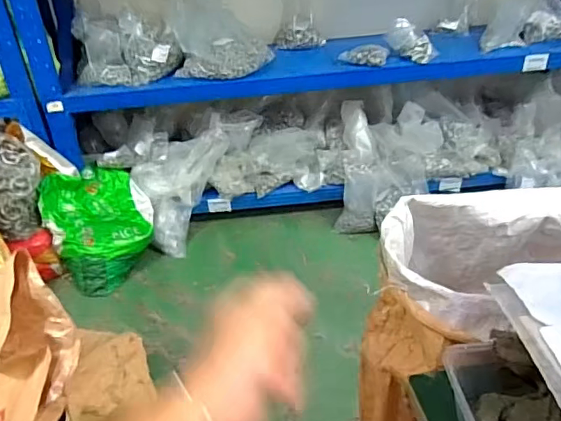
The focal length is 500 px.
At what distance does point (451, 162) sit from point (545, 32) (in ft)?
1.81

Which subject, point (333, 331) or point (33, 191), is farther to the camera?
point (33, 191)

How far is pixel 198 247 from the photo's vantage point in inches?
70.61

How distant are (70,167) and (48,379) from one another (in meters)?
0.91

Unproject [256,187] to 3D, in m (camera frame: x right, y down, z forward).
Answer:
(-0.088, -0.084, 1.830)

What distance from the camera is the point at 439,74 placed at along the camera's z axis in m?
1.66

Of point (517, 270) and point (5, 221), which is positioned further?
point (5, 221)

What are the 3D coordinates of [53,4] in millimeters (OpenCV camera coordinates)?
(-791, -717, 1694)

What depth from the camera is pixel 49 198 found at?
1662mm

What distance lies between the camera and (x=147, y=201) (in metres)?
1.78

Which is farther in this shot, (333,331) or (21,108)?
(21,108)

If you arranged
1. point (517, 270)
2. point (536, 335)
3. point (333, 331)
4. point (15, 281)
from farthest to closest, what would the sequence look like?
point (333, 331)
point (15, 281)
point (517, 270)
point (536, 335)

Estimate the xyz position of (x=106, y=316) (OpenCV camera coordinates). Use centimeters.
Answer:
(-53.8, 32.7, 151.6)

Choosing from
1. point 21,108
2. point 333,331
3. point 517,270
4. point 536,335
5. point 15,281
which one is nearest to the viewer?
point 536,335

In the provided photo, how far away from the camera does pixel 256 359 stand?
32.2cm

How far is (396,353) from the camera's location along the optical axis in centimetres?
58.2

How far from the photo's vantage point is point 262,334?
0.33 meters

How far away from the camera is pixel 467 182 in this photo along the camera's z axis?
6.380 ft

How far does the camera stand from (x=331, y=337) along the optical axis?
1.39m

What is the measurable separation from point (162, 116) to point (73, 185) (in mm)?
425

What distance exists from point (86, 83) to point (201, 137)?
41.3cm

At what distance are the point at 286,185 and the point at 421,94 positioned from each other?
2.041ft

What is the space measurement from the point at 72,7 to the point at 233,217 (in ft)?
3.10
